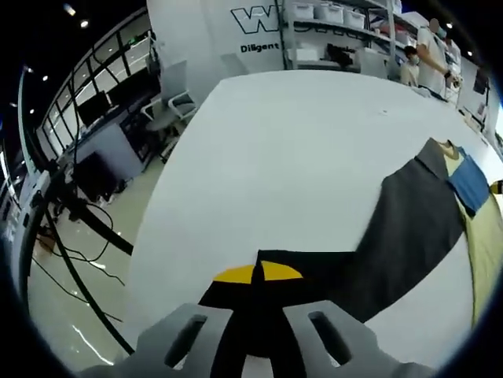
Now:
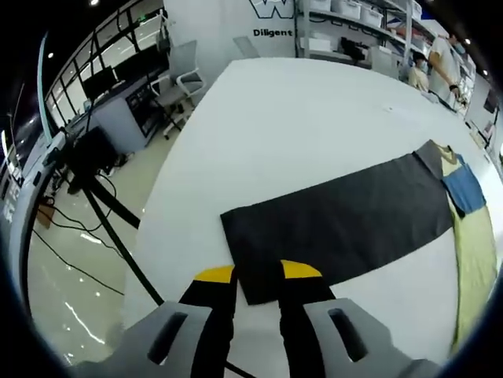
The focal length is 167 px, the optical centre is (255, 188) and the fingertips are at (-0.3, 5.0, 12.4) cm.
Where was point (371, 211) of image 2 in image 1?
[382, 236]
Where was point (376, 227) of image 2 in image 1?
[388, 254]
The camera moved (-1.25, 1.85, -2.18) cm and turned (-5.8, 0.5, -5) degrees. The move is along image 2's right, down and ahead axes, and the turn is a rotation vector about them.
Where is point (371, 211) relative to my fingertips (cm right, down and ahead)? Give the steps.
Same point in image 1: (382, 236)
Lens distortion: too large to triangulate
Estimated depth ≈ 14.1 cm
Right of the camera ≈ 12.0 cm
Down from the camera ≈ 2.3 cm
Offset = (right, down, depth) − fingertips = (12.0, 2.3, 14.1) − (-0.3, 5.0, 12.4) = (12.3, -2.7, 1.7) cm
Between the fingers? no
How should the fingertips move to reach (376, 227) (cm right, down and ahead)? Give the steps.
Same point in image 1: (388, 254)
Lens distortion: too large to triangulate
Estimated depth ≈ 13.0 cm
Right of the camera ≈ 11.9 cm
Down from the camera ≈ 3.8 cm
Offset = (right, down, depth) − fingertips = (11.9, 3.8, 13.0) − (-0.3, 5.0, 12.4) = (12.2, -1.2, 0.6) cm
Between the fingers? no
